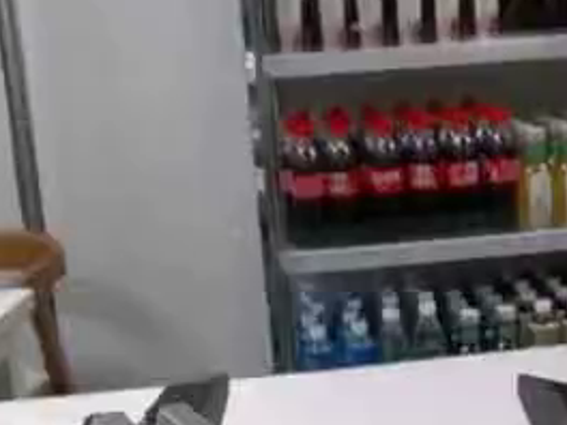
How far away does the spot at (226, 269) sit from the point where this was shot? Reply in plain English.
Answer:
Around 1.90 m.
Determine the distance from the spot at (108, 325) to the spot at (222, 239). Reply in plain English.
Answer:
About 0.39 m.
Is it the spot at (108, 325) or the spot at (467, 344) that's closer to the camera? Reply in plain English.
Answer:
The spot at (467, 344) is in front.
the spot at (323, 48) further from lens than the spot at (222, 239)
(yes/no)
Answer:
No.
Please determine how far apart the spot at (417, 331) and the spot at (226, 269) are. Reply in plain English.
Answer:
I get 0.71 m.
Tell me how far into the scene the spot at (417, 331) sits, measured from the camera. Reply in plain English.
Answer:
It's 1.32 m away.
